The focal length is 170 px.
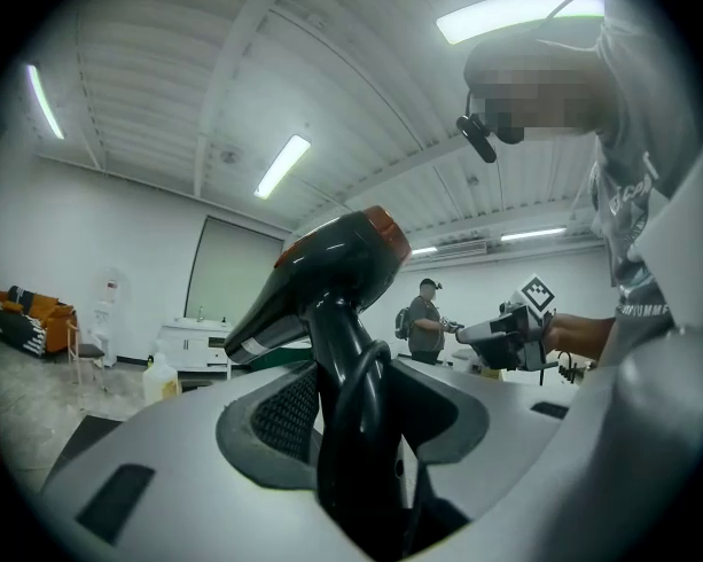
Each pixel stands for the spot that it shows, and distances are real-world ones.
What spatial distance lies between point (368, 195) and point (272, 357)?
2695 mm

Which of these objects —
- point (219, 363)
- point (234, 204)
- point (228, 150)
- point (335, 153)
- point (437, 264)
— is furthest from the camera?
point (437, 264)

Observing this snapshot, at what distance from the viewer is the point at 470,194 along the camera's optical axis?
6.393 feet

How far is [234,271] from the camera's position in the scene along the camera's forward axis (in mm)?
2665

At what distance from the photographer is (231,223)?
2601 millimetres

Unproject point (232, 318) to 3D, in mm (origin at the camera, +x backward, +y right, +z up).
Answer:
(-2578, -2027, -646)

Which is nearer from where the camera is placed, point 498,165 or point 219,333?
point 498,165

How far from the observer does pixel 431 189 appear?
6.625ft

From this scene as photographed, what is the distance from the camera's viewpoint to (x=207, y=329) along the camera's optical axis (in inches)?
73.02

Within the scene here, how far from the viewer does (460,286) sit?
142.63 inches

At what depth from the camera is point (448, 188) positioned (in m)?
1.940

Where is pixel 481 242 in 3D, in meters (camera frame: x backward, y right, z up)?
(-2.898, 2.569, 0.750)

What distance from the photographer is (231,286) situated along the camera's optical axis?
2607 millimetres

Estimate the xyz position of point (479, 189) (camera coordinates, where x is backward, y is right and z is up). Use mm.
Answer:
(-1818, 1718, 1212)

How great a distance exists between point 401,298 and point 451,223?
2484 millimetres

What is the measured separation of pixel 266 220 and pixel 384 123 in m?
2.477

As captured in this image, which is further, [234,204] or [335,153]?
[234,204]

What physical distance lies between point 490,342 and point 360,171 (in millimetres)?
2179

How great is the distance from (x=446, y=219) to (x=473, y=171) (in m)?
1.172

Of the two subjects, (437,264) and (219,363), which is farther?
(437,264)

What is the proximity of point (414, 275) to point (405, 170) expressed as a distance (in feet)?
10.725

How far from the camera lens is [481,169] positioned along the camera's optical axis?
4.884ft

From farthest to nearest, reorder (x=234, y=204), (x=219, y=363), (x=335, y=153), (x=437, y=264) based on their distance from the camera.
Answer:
(x=437, y=264) > (x=234, y=204) > (x=219, y=363) > (x=335, y=153)
